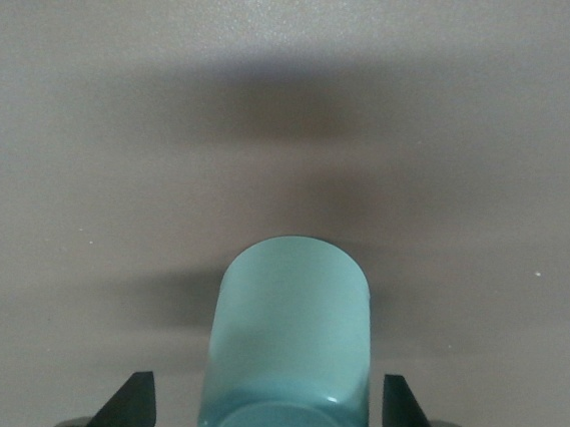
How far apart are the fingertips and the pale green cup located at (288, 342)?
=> It measures 46 mm.
